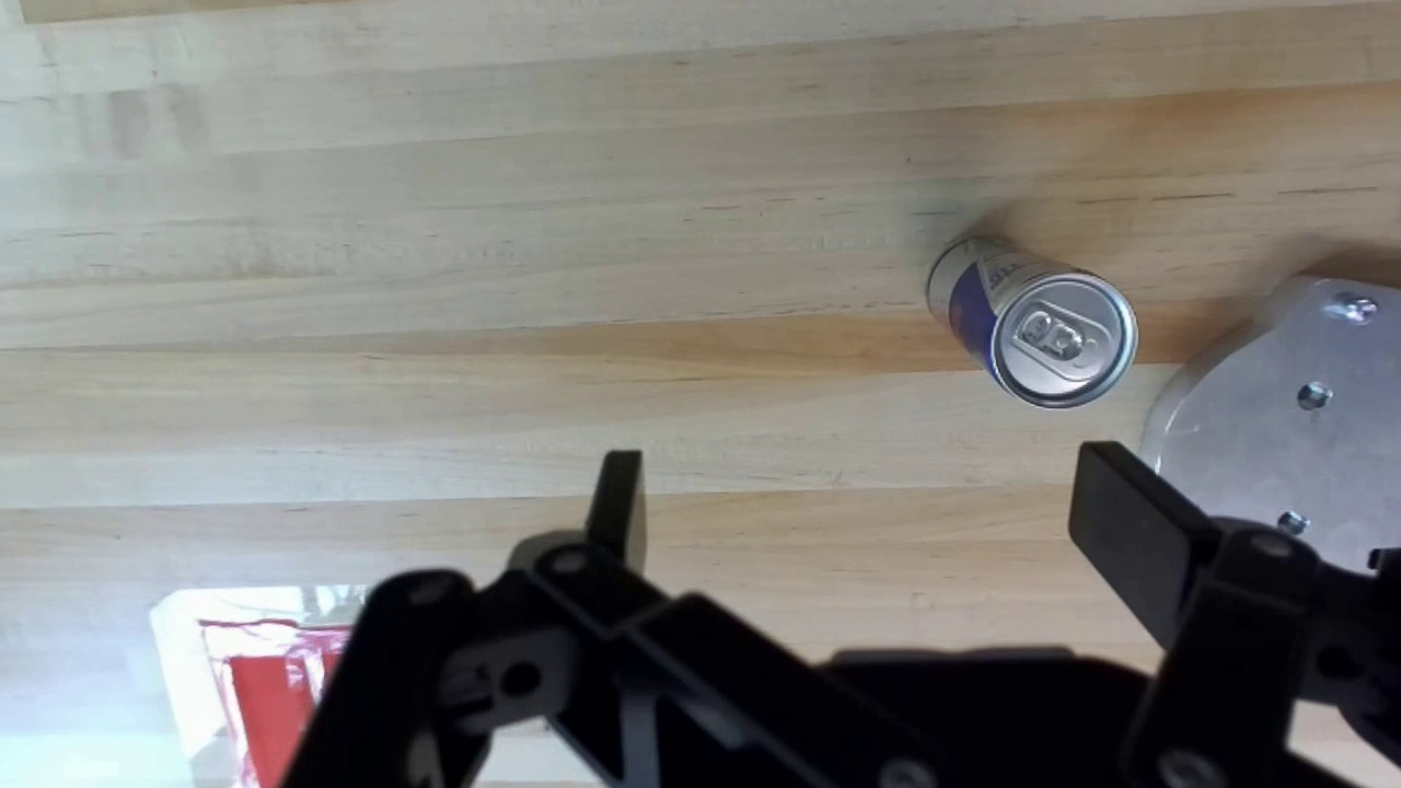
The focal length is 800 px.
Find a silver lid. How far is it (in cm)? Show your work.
Pixel: (1077, 367)
Edges: (1014, 391), (1116, 290)
Apparent span = √((1116 − 1014)² + (391 − 290)²) = 144 px
True span ≈ 4.9 cm
Distance from the camera = focal length × true span / apparent span = 800 × 4.9 / 144 = 27.2 cm
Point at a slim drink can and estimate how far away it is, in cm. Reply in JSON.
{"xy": [1035, 322], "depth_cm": 28.9}
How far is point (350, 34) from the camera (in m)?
0.414
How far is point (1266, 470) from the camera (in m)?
0.420
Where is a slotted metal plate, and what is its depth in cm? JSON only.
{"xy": [1282, 453], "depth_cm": 41.7}
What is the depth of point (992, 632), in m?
0.486
